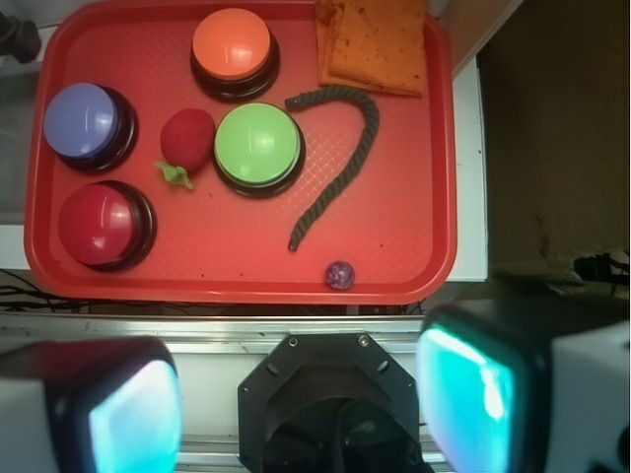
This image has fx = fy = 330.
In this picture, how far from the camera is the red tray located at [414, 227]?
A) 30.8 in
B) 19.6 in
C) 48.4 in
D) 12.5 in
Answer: D)
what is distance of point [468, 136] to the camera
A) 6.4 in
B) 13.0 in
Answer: B)
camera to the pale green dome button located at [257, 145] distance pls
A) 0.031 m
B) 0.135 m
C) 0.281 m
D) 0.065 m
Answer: C)
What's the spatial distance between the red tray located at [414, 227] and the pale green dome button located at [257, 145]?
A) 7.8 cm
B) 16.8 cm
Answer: B)
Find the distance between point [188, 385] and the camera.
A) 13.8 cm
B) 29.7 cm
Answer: B)
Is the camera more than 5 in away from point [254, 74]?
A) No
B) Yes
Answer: B)
